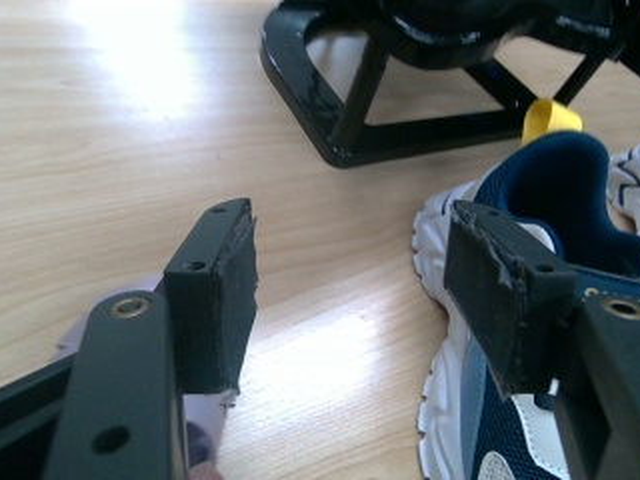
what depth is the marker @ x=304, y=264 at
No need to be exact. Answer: No marker in view.
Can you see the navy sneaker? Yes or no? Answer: Yes.
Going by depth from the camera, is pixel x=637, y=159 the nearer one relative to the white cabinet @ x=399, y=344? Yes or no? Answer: Not in this picture.
